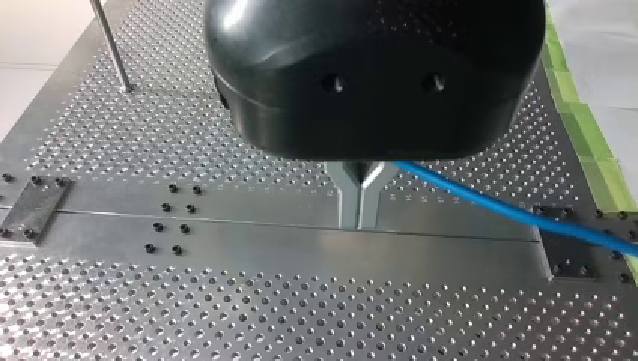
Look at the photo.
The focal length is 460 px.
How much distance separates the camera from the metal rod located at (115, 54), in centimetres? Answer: 65.7 cm
